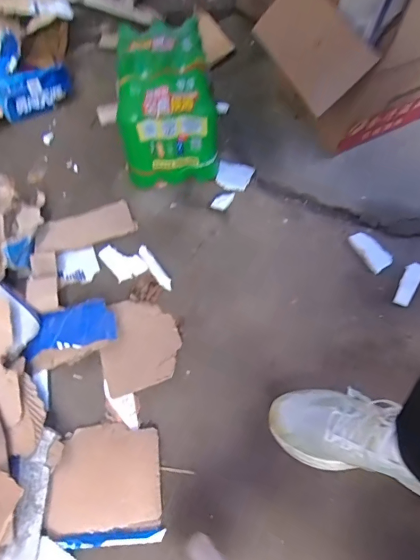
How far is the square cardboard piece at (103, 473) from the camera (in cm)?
55.9
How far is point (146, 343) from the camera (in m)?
0.647
